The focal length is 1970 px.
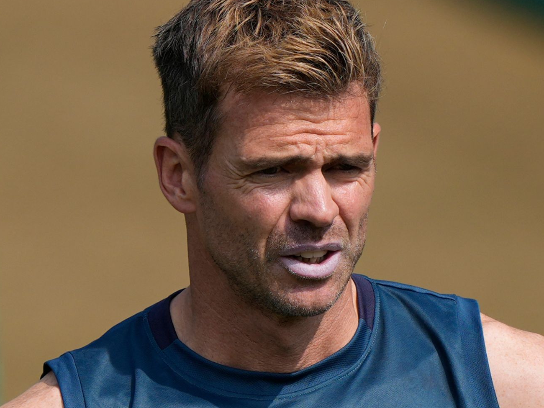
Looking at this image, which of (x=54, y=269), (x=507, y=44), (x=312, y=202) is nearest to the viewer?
(x=312, y=202)

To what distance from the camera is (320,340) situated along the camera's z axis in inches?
227

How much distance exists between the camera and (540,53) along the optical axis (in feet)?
65.7

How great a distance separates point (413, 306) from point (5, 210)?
32.9 feet

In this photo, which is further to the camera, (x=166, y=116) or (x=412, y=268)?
(x=412, y=268)

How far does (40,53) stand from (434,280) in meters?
5.50

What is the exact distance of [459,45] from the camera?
20.4 meters

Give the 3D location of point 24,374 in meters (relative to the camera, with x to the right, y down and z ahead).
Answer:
(-1.71, 1.17, 13.52)

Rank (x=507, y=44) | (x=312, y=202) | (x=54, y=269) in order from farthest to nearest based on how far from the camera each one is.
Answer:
(x=507, y=44), (x=54, y=269), (x=312, y=202)

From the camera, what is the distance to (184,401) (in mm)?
5548

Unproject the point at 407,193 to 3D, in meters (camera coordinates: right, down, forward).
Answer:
(1.17, -0.09, 17.01)

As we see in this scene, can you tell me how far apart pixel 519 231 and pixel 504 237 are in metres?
0.18

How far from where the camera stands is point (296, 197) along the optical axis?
5.33 metres

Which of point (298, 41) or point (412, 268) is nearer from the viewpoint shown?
point (298, 41)

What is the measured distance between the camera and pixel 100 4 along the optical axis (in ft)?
66.6

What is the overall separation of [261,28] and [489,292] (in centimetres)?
978

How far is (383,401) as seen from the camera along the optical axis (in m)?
5.60

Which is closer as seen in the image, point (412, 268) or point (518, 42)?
point (412, 268)

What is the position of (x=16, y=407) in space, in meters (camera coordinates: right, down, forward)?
(-0.71, 0.56, 5.42)

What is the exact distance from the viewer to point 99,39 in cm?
1962

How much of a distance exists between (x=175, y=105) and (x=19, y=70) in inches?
508

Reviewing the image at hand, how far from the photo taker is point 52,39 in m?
19.4

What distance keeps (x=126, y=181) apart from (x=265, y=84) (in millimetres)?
11435
